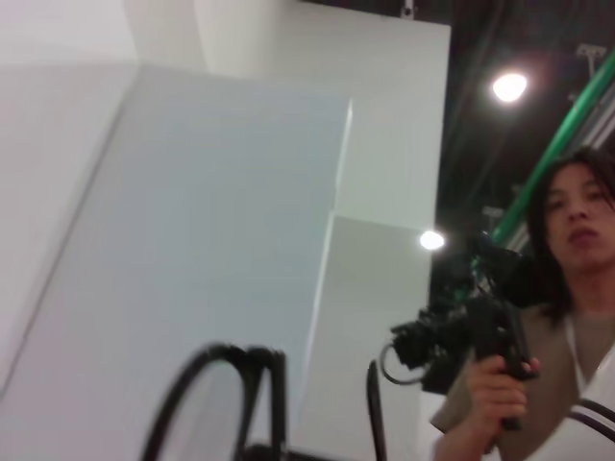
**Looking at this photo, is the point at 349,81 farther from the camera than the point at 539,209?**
Yep

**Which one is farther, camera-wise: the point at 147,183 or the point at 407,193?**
The point at 407,193

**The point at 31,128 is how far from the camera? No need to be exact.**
77 cm

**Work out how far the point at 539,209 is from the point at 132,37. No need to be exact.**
79 cm

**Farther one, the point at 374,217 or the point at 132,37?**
The point at 374,217

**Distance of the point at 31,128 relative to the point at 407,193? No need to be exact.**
159 cm

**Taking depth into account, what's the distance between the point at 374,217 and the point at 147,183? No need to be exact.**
129 cm

